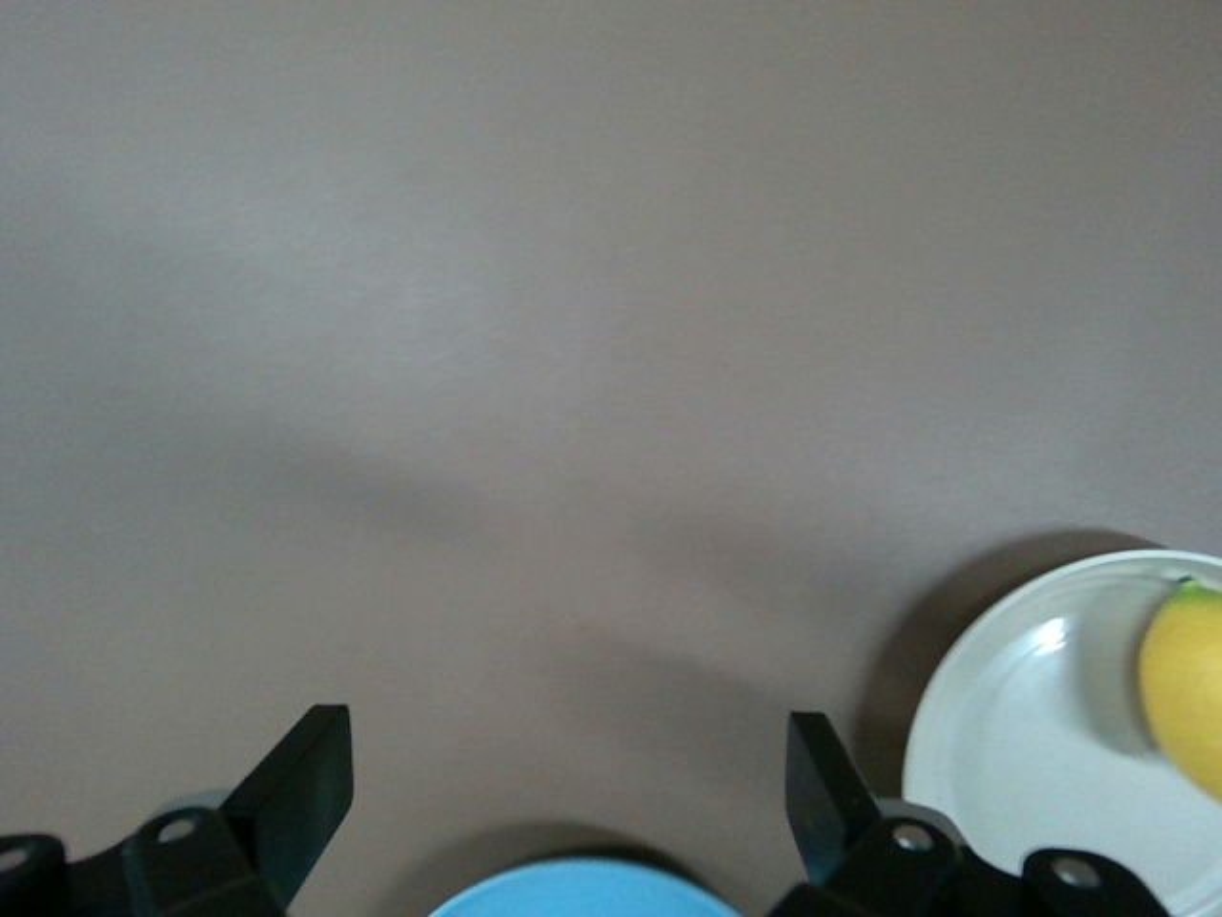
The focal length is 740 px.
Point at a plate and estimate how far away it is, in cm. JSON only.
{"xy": [1012, 734], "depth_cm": 31.9}
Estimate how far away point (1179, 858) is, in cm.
32.3
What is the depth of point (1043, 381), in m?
0.317
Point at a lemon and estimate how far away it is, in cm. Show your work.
Location: (1188, 677)
Opposite edges: (1179, 589), (1179, 768)
Apparent size = 768 - 589 = 179 px
True size ≈ 7.2 cm
Depth = focal length · true size / apparent size = 740 · 7.2 / 179 = 29.8 cm
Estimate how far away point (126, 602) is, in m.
0.323
